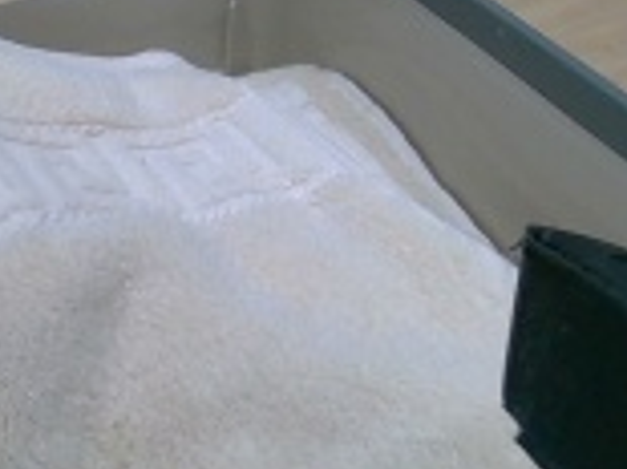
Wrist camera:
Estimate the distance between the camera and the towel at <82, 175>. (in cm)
22 centimeters.
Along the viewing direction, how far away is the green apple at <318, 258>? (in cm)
Not in frame.
